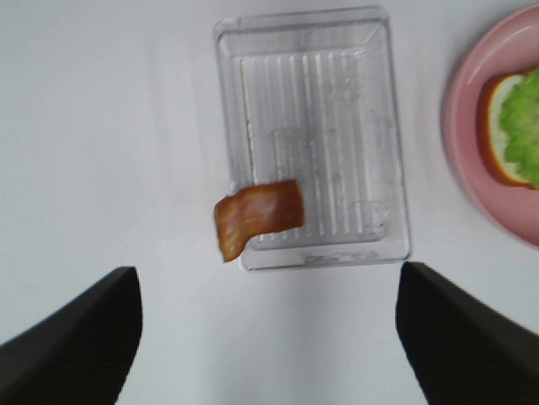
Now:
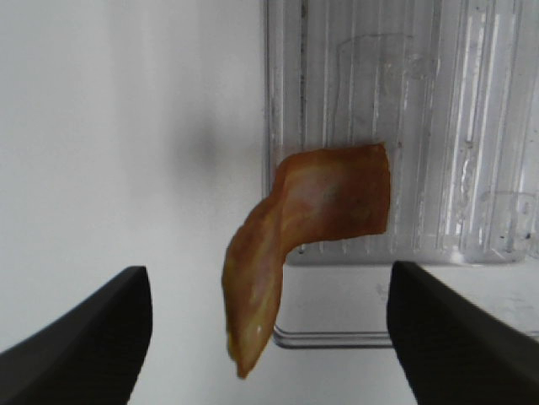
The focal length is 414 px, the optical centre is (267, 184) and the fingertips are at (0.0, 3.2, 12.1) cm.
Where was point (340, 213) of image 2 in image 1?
[278, 217]
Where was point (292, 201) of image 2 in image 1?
[251, 210]
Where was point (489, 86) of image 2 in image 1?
[342, 148]
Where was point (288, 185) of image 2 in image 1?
[247, 200]
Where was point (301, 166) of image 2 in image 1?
[254, 193]
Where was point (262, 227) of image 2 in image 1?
[230, 205]
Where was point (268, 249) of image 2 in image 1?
[234, 216]
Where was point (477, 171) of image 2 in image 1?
[345, 191]
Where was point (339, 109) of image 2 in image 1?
[271, 165]
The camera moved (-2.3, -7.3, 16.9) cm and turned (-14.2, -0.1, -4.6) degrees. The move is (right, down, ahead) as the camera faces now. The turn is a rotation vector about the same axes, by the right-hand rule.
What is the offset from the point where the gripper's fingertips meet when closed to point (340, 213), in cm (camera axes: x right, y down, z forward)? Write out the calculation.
Match in image 1: (278, 217)
Lens distortion: small
With the camera's turn undone = (278, 217) rotated by (14.2, 0.1, 4.6) degrees = (280, 115)
Disparity in y = 115 - 213 = -98 px
Pixels from centre = 115 - 184 = -69 px
Depth = (focal length × move down - pixels from centre × move ahead) / disparity = (414 × (-7.3) - (-69) × 16.9) / (-98) = (-3022.2 - (-1166.1)) / (-98) = -1856.1 / (-98) = 18.9 cm
Right of the camera = (x - centre x) × depth / focal length = (340 - 267) × 18.9 / 414 = 3.3 cm
Down from the camera = (y - centre y) × depth / focal length = (213 - 184) × 18.9 / 414 = 1.3 cm
From the fingertips = (right, down, depth) - fingertips = (3.3, 1.3, 18.9) - (0.0, 3.2, 12.1) = (3.3, -1.9, 6.8) cm
Between the fingers? no
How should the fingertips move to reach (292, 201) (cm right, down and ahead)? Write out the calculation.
Match in image 1: (251, 210)
Lens distortion: small
With the camera's turn undone = (251, 210) rotated by (14.2, 0.1, 4.6) degrees = (254, 105)
Disparity in y = 105 - 201 = -96 px
Pixels from centre = 105 - 184 = -79 px
Depth = (focal length × move down - pixels from centre × move ahead) / disparity = (414 × (-7.3) - (-79) × 16.9) / (-96) = (-3022.2 - (-1335.1)) / (-96) = -1687.1 / (-96) = 17.6 cm
Right of the camera = (x - centre x) × depth / focal length = (292 - 267) × 17.6 / 414 = 1.1 cm
Down from the camera = (y - centre y) × depth / focal length = (201 - 184) × 17.6 / 414 = 0.7 cm
From the fingertips = (right, down, depth) - fingertips = (1.1, 0.7, 17.6) - (0.0, 3.2, 12.1) = (1.1, -2.5, 5.5) cm
Between the fingers? no
